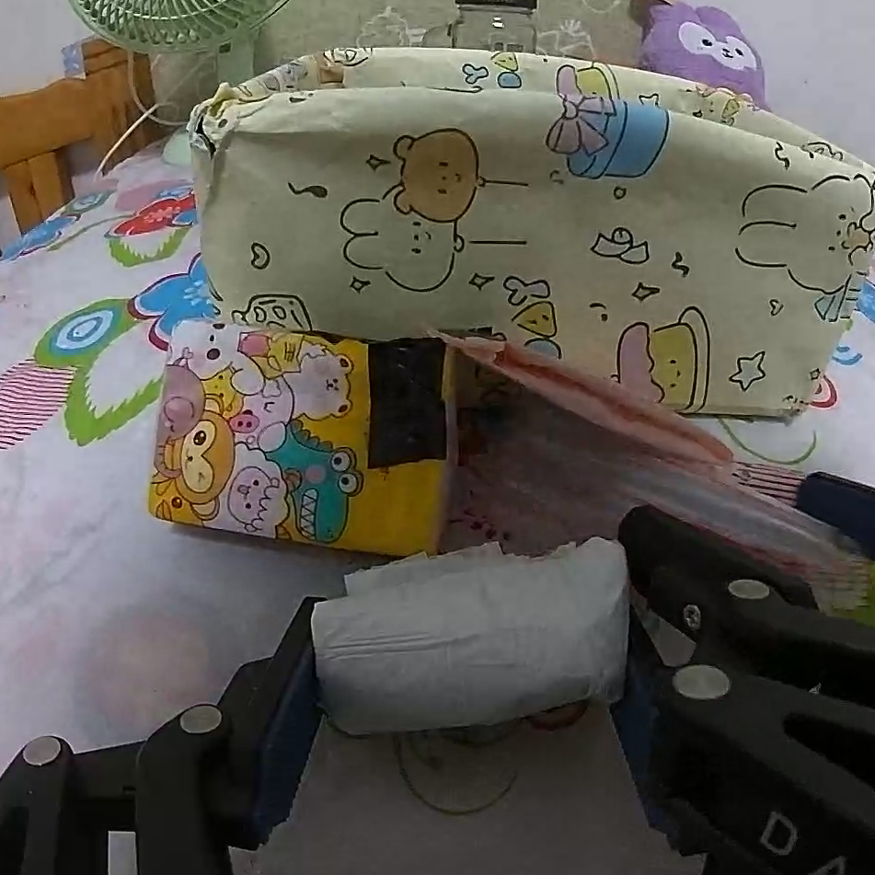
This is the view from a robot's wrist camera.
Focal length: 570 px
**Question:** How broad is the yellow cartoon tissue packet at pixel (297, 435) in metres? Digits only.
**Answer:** 0.048

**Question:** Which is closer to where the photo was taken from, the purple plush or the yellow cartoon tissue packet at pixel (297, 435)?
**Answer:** yellow cartoon tissue packet

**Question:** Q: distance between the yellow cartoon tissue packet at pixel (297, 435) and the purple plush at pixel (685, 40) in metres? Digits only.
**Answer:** 0.564

